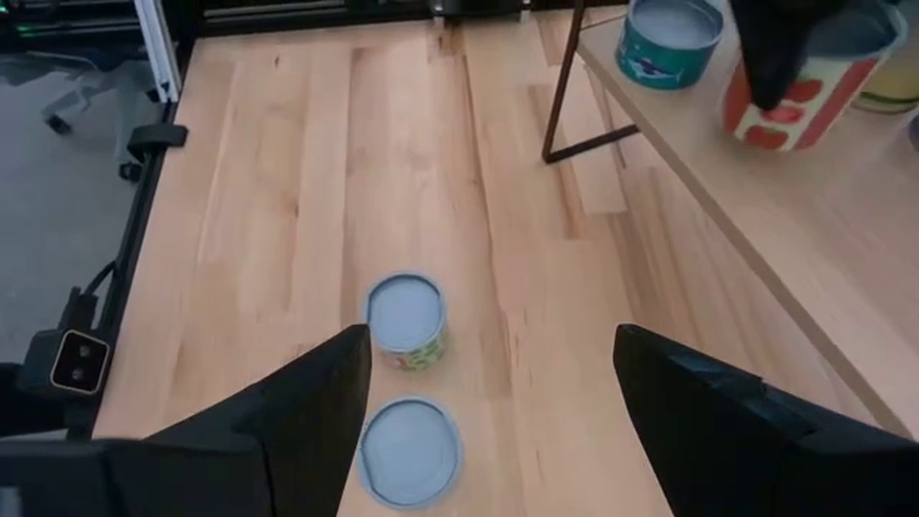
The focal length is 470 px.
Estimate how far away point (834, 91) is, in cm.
22.8
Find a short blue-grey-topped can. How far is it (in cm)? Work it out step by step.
Pixel: (675, 28)
Edges: (619, 45), (715, 45)
Size in pixels = 715 - 619 = 96 px
Physical size ≈ 5.9 cm
Depth = focal length × physical size / size in pixels = 470 × 5.9 / 96 = 28.9 cm
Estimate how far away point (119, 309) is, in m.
0.413
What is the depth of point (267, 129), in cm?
50.6
